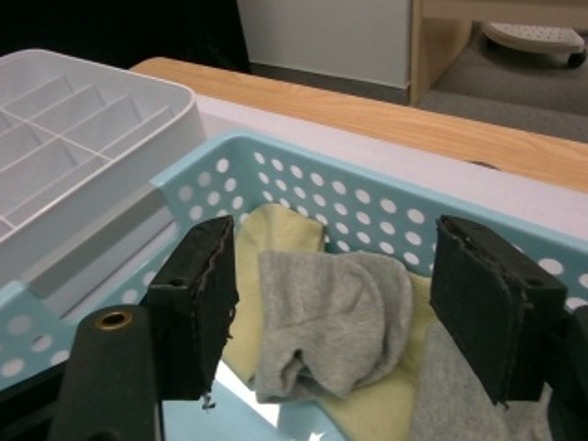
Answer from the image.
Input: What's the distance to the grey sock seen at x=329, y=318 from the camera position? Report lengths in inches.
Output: About 8.3 inches.
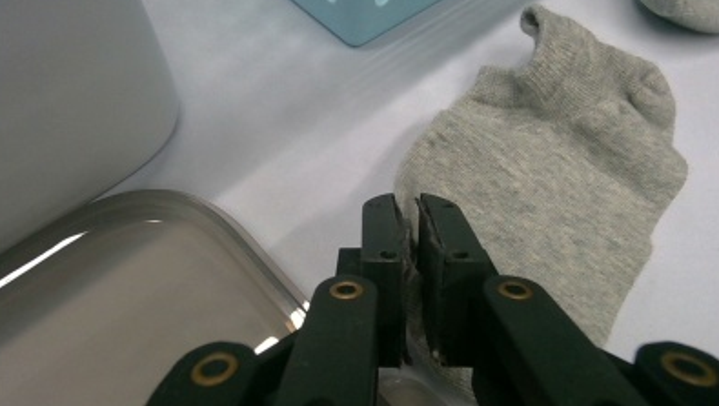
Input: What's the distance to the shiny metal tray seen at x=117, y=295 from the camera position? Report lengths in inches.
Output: About 4.4 inches.
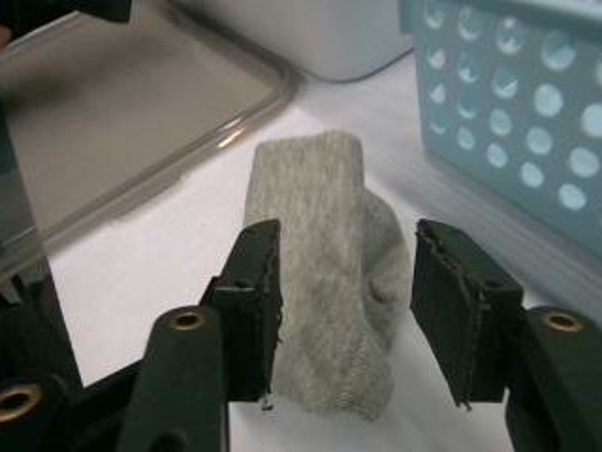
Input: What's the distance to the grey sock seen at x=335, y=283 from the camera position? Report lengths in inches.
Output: About 4.4 inches.
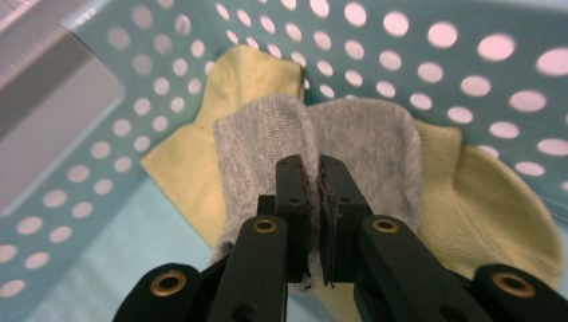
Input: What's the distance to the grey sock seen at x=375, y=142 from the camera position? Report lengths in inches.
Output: About 4.0 inches.
